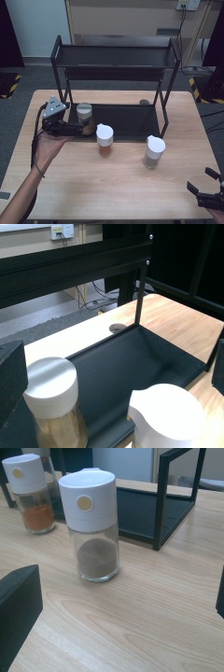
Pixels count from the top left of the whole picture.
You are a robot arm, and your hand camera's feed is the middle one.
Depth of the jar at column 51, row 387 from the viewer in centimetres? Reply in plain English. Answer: 18.7cm.
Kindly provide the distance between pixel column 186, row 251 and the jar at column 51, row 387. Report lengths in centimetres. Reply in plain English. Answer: Close to 98.5cm.
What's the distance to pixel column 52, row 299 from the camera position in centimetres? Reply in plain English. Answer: 213.2cm from the camera.
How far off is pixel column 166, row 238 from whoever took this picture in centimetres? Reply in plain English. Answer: I'd estimate 107.9cm.
